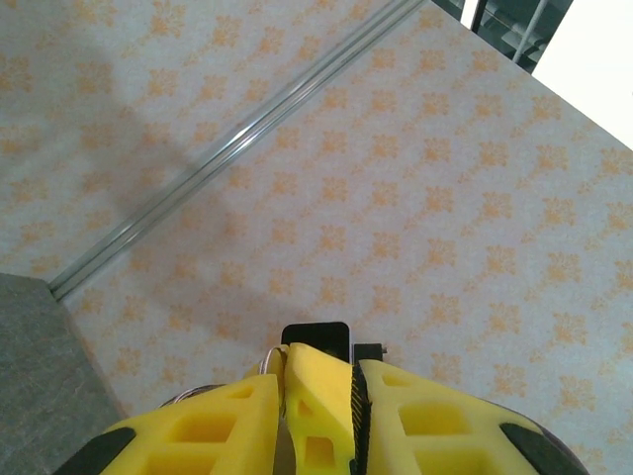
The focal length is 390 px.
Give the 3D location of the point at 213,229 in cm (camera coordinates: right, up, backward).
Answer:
(-18.8, 1.8, -74.3)

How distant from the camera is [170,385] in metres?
0.69

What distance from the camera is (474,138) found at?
696mm

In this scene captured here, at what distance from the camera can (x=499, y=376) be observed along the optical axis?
1.978ft

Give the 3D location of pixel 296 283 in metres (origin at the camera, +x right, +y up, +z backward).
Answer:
(-0.028, -0.080, -0.693)

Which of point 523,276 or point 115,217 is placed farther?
point 115,217

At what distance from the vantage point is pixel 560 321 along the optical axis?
0.60m

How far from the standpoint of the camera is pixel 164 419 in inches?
2.64

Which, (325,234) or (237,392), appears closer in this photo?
(237,392)

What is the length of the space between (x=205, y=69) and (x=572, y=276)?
0.66 meters

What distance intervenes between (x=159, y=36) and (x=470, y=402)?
0.58m

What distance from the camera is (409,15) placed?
770 mm

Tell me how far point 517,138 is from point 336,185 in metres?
0.33

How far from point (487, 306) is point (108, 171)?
653mm

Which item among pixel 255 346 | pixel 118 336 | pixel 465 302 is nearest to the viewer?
pixel 465 302

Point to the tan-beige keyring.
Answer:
(268, 358)

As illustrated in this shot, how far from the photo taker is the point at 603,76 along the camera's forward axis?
6.098 feet

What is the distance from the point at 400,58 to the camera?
0.76 metres
